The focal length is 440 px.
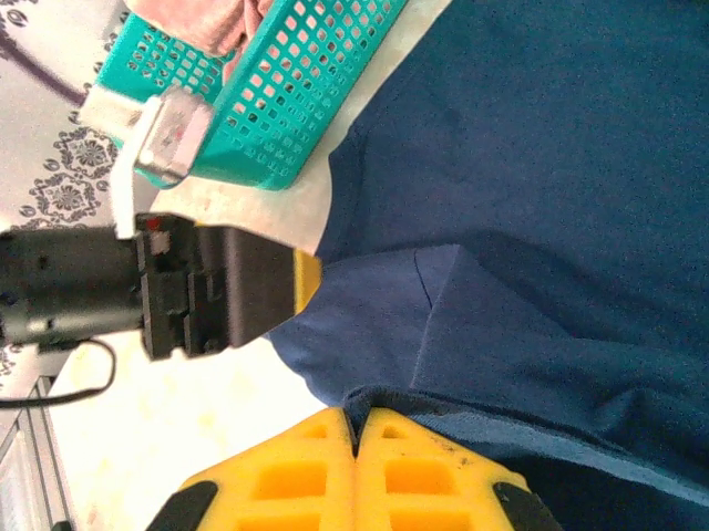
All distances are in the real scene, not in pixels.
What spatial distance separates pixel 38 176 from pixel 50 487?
0.34m

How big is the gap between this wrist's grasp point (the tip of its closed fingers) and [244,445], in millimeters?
262

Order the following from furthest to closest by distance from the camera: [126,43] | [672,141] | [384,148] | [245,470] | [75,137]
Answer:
1. [75,137]
2. [126,43]
3. [384,148]
4. [672,141]
5. [245,470]

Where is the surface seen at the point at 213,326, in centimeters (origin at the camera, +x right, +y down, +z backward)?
(-6.9, 2.8, -21.2)

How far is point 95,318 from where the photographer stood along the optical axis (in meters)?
0.20

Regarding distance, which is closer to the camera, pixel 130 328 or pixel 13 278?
pixel 13 278

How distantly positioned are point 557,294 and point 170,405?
338 mm

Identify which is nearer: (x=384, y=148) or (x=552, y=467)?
(x=552, y=467)

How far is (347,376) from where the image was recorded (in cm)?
27.5

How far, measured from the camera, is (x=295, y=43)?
0.948ft

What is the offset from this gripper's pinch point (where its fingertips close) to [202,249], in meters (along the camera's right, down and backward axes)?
(-0.071, -0.045, -0.109)

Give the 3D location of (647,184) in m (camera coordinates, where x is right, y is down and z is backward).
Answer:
(0.143, -0.042, -0.210)

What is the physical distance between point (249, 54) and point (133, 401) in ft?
1.14

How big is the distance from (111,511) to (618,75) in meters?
0.52

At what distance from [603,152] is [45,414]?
64.7 centimetres

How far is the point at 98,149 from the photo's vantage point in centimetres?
50.0

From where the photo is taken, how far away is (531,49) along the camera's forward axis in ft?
0.87

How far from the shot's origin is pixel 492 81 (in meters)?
0.28

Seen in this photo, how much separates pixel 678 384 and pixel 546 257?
8.3cm

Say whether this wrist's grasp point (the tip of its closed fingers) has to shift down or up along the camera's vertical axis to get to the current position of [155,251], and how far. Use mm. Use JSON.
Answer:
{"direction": "up", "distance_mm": 44}

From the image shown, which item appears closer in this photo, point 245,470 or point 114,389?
point 245,470

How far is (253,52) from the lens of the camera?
26.2cm

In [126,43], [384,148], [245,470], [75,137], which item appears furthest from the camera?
[75,137]

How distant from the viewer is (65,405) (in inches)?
20.19

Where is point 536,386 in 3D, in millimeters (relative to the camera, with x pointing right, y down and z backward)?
(78, 50, -186)

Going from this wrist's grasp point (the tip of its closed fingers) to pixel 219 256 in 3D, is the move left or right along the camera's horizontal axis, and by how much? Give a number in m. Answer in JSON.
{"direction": "left", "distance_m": 0.064}

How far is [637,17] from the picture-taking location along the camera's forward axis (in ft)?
0.77
